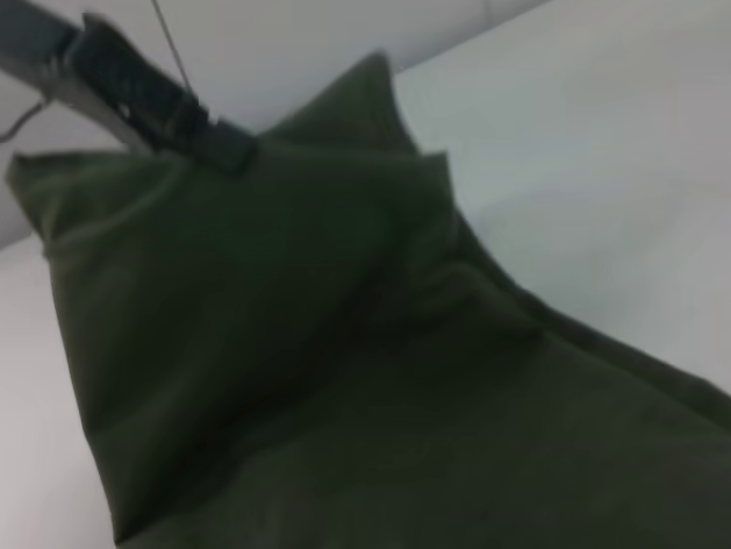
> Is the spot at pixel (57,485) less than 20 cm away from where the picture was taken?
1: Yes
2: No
2: No
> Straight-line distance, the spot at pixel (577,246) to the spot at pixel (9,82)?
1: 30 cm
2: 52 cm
2: 52 cm
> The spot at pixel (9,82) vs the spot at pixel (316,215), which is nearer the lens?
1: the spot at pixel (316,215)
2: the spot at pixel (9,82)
1: the spot at pixel (316,215)
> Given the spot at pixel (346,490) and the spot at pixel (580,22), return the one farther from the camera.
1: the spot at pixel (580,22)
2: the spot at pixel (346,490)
1: the spot at pixel (580,22)
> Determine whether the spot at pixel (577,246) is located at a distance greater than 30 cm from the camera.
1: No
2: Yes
2: Yes
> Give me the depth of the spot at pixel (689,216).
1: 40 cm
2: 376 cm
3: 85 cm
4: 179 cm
1: 40 cm
